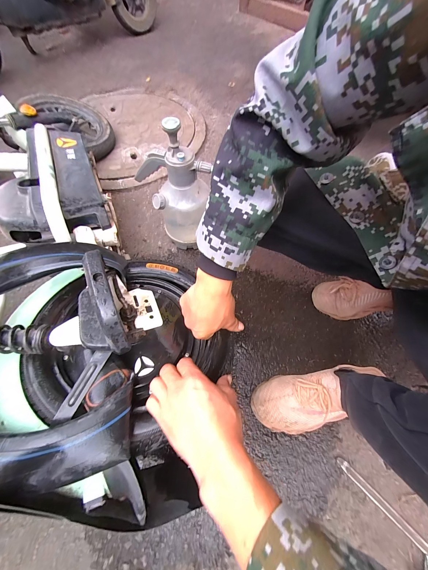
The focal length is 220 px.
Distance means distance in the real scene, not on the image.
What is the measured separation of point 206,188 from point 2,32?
1.676 m

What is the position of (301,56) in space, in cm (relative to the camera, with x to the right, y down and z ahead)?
(7.4, -19.4, 18.3)

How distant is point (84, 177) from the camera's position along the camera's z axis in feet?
1.734

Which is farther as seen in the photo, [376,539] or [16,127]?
[16,127]

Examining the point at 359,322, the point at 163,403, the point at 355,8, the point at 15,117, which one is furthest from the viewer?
the point at 15,117

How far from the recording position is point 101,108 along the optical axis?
3.574 ft

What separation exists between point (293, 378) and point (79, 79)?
1.870m

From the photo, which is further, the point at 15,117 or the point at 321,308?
the point at 15,117

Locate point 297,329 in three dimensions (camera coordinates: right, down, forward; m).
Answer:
(0.228, 0.121, 0.590)

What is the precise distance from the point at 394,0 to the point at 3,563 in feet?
2.707

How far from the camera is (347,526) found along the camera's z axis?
0.425 metres

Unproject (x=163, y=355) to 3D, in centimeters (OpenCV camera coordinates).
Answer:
(-8.7, 12.1, 37.2)

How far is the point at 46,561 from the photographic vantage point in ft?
1.257

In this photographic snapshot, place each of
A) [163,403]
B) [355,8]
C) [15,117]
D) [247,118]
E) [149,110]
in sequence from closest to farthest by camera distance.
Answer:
1. [355,8]
2. [247,118]
3. [163,403]
4. [15,117]
5. [149,110]

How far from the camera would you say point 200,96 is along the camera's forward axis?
1127mm

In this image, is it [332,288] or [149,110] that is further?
[149,110]

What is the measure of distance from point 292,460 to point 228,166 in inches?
22.73

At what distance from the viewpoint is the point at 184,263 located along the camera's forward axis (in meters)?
0.688

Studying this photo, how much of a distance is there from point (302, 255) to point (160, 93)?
4.168 ft

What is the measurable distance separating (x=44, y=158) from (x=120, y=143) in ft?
1.746

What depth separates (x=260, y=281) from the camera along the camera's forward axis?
0.643m

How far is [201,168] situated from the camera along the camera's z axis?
0.506 m

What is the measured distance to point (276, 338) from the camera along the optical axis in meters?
0.578
